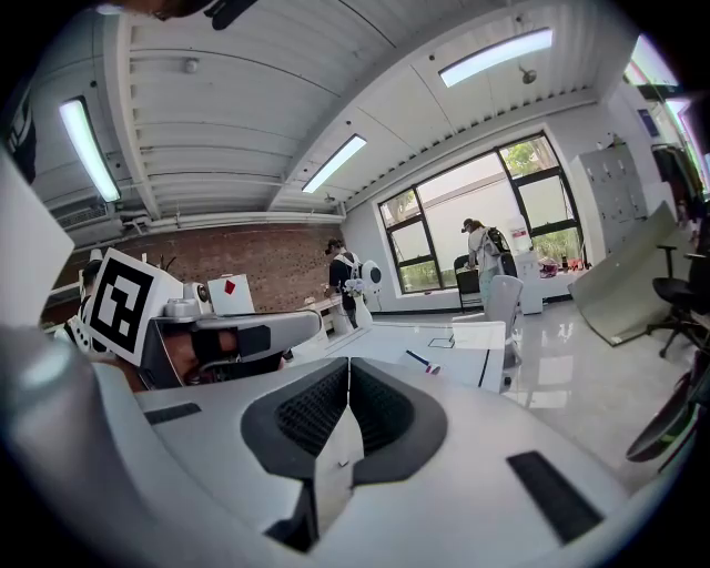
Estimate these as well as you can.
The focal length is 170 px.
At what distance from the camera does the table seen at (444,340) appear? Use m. 0.60 metres, roughly.
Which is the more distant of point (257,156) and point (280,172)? Point (280,172) is the farther one.
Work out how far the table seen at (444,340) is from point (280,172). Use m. Close to 2.82 metres.
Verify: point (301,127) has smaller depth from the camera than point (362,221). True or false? true
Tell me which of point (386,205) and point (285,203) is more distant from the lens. Point (386,205) is the farther one.
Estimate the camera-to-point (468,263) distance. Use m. Depth: 2.25 metres.
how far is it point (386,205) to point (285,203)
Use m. 2.20 metres or so.
